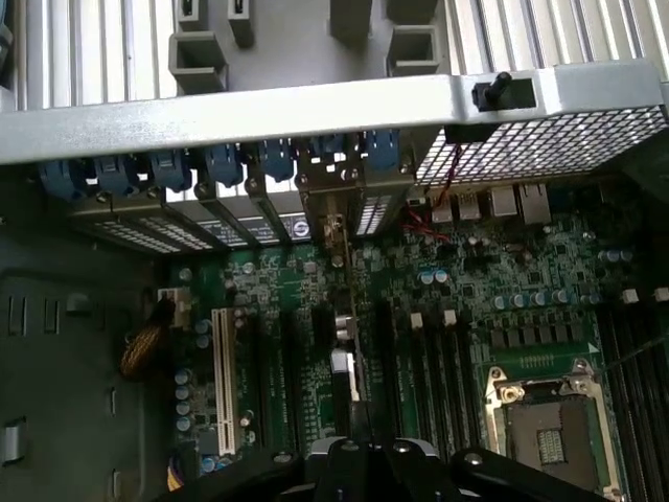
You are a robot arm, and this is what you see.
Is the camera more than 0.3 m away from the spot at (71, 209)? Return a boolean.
false
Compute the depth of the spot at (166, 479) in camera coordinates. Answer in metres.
about 0.241 m
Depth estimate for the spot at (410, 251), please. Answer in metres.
about 0.273 m
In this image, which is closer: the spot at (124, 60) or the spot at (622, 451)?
the spot at (622, 451)
